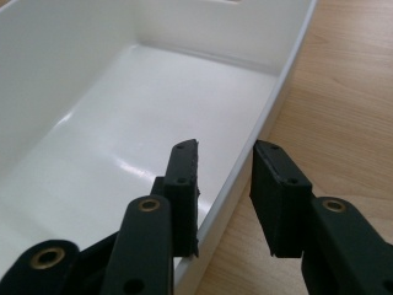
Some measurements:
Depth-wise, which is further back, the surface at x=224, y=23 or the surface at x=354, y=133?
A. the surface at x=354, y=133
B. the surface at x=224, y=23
B
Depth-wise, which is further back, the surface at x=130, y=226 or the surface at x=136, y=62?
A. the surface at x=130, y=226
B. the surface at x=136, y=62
B
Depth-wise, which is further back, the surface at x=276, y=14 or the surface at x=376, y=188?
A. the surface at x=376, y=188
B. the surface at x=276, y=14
B
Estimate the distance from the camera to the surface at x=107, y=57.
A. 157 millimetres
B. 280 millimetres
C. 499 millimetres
B
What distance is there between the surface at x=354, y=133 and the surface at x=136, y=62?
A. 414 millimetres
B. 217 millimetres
B
